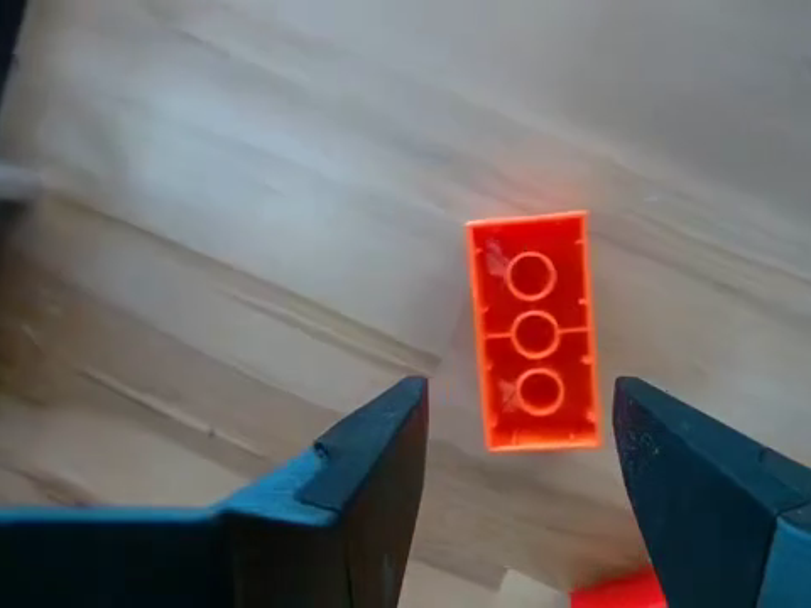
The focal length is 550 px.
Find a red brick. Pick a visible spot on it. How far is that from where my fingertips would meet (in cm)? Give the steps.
Where the fingertips would meet: at (530, 405), depth ≈ 11.0 cm
Red brick: at (533, 328), depth ≈ 15.4 cm
Forward = object depth - fingertip depth = 15.4 - 11.0 = 4.4 cm
Right of the fingertips ≈ 0.5 cm
Down from the fingertips ≈ -1.4 cm
Distance = sqrt(forward^2 + right^2 + down^2) = sqrt(4.4^2 + 0.5^2 + (-1.4)^2) = 4.6 cm
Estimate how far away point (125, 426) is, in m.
0.191
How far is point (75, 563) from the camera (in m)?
0.036
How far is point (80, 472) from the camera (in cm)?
19.5
